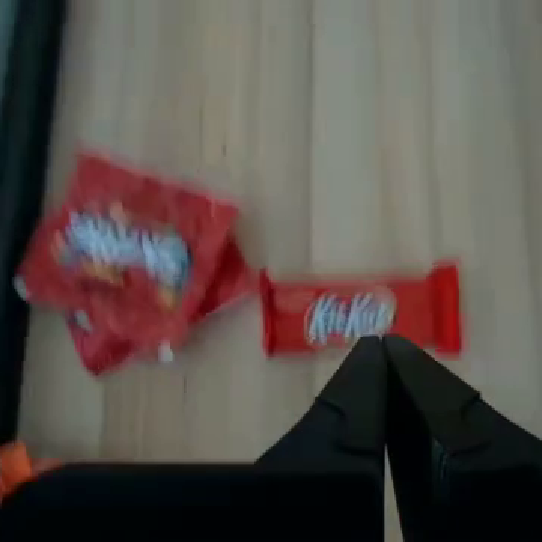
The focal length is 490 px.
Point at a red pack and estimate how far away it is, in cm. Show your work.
Pixel: (321, 313)
Endpoints: (263, 316), (459, 308)
Size in the image = √((459 - 263)² + (316 - 308)²) = 196 px
Real size ≈ 8.1 cm
Distance from the camera = focal length × real size / size in the image = 490 × 8.1 / 196 = 20.2 cm
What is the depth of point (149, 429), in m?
0.205
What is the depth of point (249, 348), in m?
0.207
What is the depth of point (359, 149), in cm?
22.1
